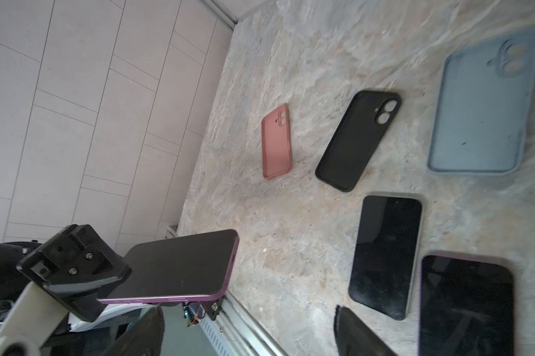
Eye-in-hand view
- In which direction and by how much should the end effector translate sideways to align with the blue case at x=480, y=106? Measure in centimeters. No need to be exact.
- I need to move sideways to line up with the blue case at x=480, y=106, and the move is 27 cm right.
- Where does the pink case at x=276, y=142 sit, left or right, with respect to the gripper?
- For alignment with the pink case at x=276, y=142, the direction of travel is right.
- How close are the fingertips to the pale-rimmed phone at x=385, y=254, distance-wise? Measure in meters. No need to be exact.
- From the fingertips, the distance to the pale-rimmed phone at x=385, y=254 comes to 0.26 m.
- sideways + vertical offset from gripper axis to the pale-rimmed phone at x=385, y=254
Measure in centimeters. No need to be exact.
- In the gripper frame, pointing the fingers straight at the pale-rimmed phone at x=385, y=254 calls for a shift of 19 cm right and 10 cm down.
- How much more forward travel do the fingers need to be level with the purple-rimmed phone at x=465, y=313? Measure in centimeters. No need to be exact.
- Measured along the approach axis, the fingertips are short of the purple-rimmed phone at x=465, y=313 by 8 cm.
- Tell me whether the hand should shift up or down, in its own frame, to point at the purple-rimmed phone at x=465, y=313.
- In the tool frame, the vertical direction toward the purple-rimmed phone at x=465, y=313 is down.
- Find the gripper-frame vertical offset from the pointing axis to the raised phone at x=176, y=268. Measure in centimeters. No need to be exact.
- The up/down offset of the raised phone at x=176, y=268 from the tool axis, in the end effector's frame, is 6 cm down.
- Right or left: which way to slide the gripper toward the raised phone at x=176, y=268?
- From the hand's current position, the raised phone at x=176, y=268 is to the left.
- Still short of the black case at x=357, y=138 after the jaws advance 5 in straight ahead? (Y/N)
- Y
